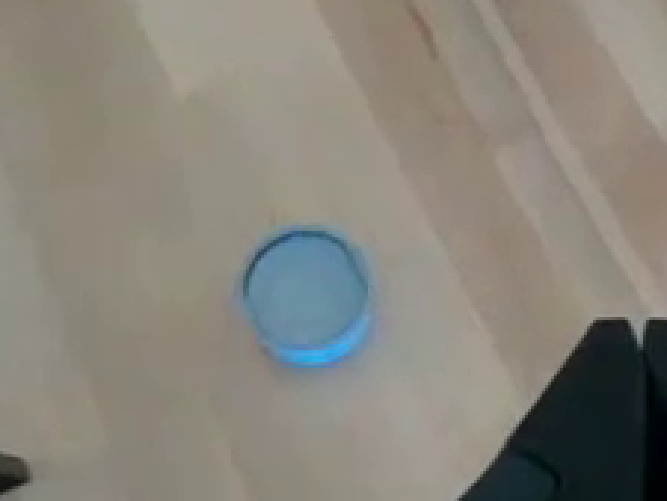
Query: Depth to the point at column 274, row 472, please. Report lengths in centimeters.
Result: ~49.1 cm
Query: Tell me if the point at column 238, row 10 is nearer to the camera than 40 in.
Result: Yes
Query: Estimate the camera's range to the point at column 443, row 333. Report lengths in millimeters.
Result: ~507 mm
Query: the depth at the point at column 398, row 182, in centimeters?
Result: ~53.7 cm
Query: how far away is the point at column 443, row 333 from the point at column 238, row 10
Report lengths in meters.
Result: ~0.226 m
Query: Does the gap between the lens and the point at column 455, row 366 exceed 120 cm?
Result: No
